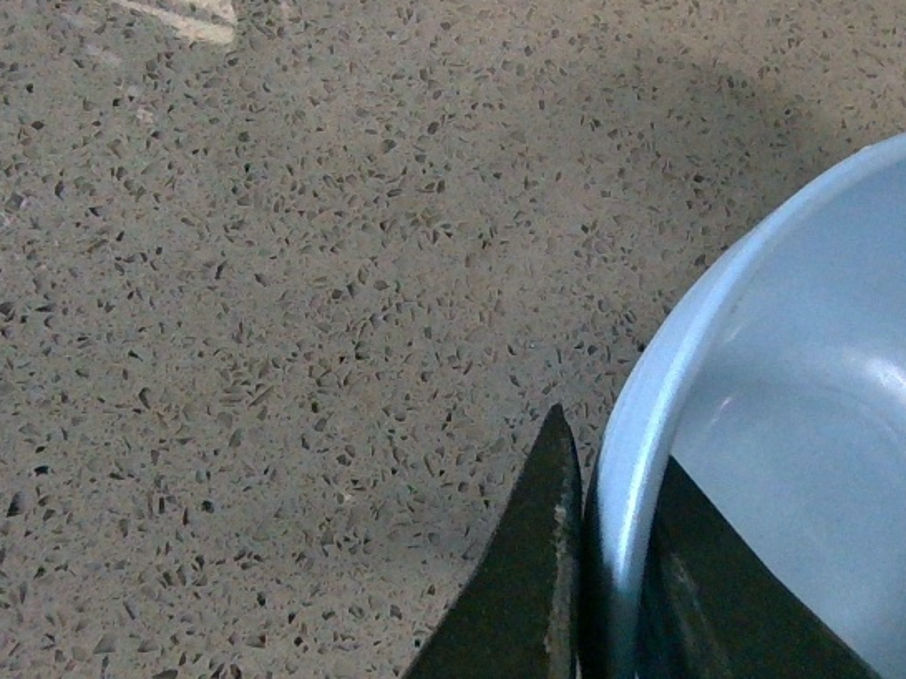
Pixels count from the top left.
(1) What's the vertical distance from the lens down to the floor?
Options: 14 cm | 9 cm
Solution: 14 cm
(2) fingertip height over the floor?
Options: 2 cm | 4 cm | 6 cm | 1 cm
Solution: 4 cm
